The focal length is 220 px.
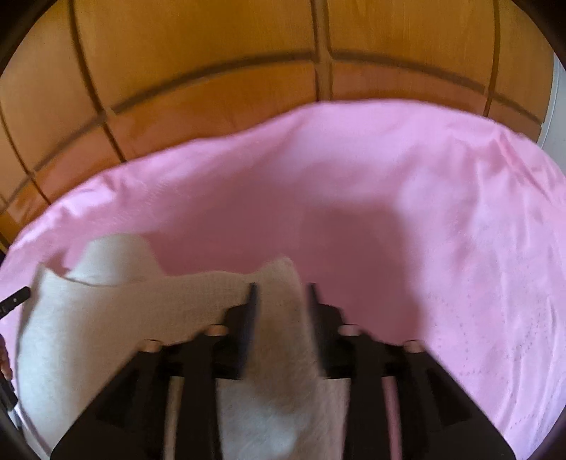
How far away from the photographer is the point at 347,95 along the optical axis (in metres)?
0.27

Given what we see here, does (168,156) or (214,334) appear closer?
(214,334)

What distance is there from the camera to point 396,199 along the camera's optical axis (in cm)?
21.7

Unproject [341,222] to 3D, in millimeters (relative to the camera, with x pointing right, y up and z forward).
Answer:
(56, 13, 209)

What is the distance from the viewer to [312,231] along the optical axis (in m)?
0.21

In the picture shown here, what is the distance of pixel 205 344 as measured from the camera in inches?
2.85

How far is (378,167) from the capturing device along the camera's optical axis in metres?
0.24

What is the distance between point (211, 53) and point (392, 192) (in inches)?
11.38

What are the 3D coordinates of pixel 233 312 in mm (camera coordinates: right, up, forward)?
(-23, -35, 94)

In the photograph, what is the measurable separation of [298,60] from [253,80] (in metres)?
0.07

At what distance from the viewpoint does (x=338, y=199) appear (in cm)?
22.2

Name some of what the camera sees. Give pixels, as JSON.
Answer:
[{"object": "white knit garment", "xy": [106, 311]}]

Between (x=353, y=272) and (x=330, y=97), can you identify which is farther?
(x=330, y=97)

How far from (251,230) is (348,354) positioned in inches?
6.73

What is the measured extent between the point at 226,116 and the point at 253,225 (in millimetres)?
185

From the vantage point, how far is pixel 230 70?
22.8 cm

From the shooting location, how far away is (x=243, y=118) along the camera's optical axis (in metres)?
0.29

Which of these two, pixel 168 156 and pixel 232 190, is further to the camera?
pixel 168 156
